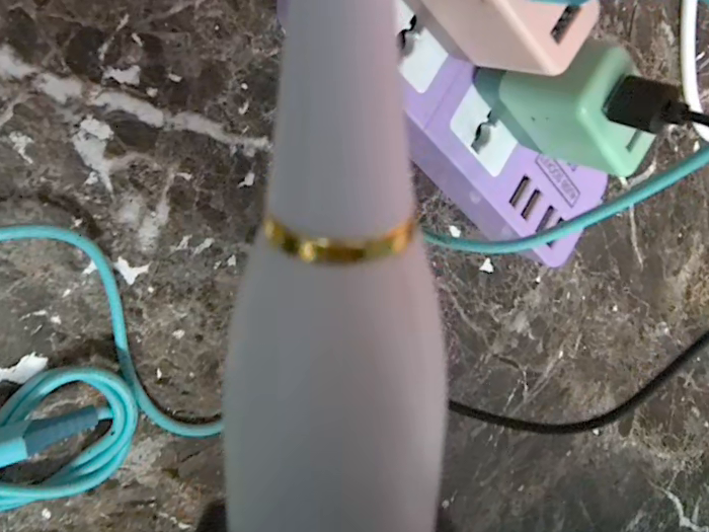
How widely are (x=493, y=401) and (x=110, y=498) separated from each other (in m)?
0.18

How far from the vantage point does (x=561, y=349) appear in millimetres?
364

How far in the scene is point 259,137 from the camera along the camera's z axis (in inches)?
8.80

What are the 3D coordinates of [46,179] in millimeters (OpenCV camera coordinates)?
(-88, -24, 188)

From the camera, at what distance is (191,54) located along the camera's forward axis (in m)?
0.20

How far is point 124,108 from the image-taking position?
19.4 centimetres

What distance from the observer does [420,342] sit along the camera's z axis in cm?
6.7

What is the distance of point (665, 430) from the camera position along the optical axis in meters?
0.46

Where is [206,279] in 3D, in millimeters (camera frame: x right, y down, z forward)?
(-50, 3, 229)

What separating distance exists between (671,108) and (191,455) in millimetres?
187

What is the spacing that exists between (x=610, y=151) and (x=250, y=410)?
171 mm

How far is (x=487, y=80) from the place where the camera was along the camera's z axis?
211 mm

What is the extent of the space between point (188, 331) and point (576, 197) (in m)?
0.15

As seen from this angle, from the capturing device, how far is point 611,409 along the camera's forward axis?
41.0 centimetres

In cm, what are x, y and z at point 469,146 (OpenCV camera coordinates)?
(3.7, -3.8, 22.2)

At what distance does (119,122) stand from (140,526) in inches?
5.18

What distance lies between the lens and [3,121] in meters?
0.18

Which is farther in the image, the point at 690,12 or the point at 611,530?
the point at 611,530

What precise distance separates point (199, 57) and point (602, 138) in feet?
0.41
